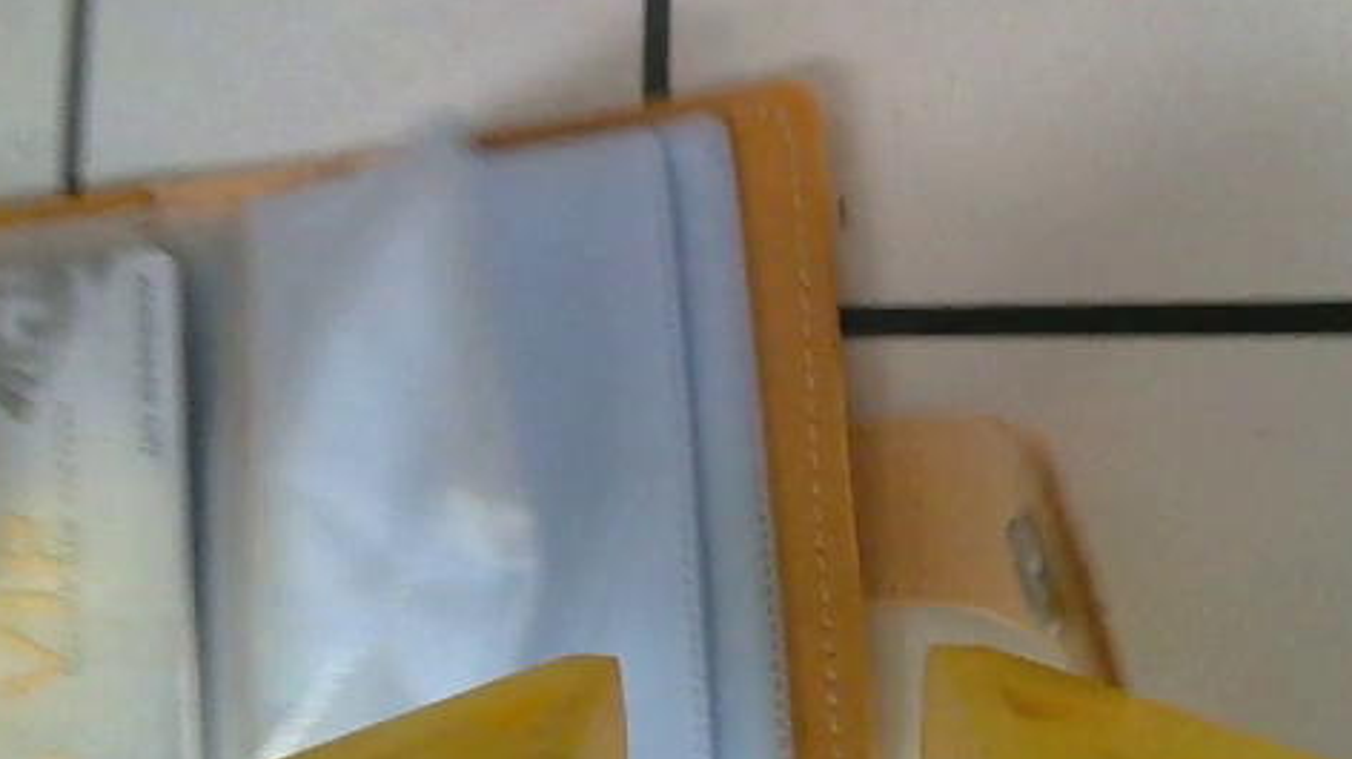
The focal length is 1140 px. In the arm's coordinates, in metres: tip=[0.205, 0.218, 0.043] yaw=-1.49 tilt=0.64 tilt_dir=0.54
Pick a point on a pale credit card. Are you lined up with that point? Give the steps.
Pale credit card: pixel (52, 694)
Where the gripper would land if it went straight down: (869, 634)
Offset right in the picture ≈ -0.119 m
Offset up in the picture ≈ -0.013 m
Picture right, in the arm's axes = (cos(yaw), sin(yaw)) = (cos(-1.49), sin(-1.49)) = (0.081, -0.997)
Picture up, in the arm's axes = (-sin(yaw), cos(yaw)) = (0.997, 0.081)
Move = offset right * picture right + offset up * picture up = -0.119 * (0.081, -0.997) + (-0.013) * (0.997, 0.081) = (-0.023, 0.118) m
Goal = tip + move = (0.205, 0.218) + (-0.023, 0.118) = (0.182, 0.336) m
Length of the move = sqrt((-0.023)^2 + 0.118^2) = 0.120 m
Lined up (within 0.02 m)? 0.120 >= 0.02, so no
